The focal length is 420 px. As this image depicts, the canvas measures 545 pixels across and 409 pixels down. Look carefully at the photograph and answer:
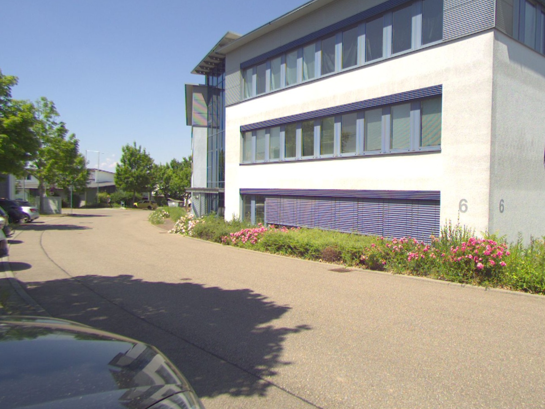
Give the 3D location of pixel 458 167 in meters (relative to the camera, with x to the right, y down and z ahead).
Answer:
(5.61, -1.08, 12.10)

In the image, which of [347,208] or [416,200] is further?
[347,208]

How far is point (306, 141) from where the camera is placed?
20.3 m

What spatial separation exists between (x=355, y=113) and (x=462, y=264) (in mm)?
8991

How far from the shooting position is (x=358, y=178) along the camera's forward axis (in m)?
15.5

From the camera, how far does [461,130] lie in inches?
473

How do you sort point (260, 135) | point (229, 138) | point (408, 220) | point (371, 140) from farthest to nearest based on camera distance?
1. point (229, 138)
2. point (260, 135)
3. point (371, 140)
4. point (408, 220)

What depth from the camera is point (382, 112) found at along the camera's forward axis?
14.6 metres

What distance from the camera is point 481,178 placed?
11559 millimetres

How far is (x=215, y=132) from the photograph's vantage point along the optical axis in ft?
95.4

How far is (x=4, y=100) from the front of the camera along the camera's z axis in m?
22.4

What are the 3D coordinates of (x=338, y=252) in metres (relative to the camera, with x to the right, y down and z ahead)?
(1.78, 1.24, 11.11)

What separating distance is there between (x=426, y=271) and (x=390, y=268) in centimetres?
94

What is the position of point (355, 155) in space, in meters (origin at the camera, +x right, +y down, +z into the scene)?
(3.18, -1.78, 15.60)

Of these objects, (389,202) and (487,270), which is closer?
(487,270)

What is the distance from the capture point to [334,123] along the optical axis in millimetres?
16687

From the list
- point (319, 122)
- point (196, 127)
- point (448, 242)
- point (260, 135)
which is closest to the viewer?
point (448, 242)

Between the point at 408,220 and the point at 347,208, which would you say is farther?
the point at 347,208

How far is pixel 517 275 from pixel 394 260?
264 cm

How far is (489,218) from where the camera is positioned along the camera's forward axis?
11399 mm

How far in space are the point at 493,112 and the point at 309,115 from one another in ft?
26.8

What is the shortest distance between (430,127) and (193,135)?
21.3m

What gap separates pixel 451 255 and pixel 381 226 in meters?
6.28
